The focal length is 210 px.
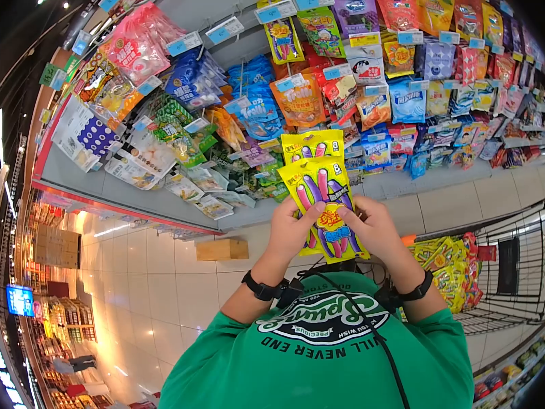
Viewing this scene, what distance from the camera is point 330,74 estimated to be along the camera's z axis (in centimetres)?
48.5

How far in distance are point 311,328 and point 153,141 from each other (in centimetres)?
89.2

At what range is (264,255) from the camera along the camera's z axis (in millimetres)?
364

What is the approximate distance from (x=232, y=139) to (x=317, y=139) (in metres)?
0.578

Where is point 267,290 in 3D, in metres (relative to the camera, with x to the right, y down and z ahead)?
(-0.008, 0.159, 0.366)

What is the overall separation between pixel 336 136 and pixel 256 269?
0.874 ft

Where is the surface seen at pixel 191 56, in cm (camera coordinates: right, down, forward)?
(-26.2, -49.4, 53.0)

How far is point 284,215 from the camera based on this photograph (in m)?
0.349

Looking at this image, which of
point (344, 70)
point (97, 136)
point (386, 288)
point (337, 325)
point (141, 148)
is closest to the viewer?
point (337, 325)

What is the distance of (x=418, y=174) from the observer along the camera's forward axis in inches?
41.78

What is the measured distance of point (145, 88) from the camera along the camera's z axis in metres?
0.437

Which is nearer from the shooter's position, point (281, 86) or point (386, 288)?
point (386, 288)

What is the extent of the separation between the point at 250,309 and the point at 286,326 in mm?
106

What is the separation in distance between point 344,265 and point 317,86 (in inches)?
22.77

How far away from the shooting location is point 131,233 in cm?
243.6

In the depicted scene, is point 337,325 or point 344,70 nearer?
point 337,325

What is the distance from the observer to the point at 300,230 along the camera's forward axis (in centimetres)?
33.8

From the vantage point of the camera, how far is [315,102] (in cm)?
67.2

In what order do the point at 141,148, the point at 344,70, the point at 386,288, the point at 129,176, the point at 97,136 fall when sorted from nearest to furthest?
the point at 386,288
the point at 344,70
the point at 97,136
the point at 141,148
the point at 129,176

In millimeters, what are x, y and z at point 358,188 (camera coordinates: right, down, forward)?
(568, -105, 1302)

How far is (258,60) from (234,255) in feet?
4.270

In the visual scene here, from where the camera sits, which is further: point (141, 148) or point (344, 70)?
point (141, 148)

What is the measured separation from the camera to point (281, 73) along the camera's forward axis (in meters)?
0.636
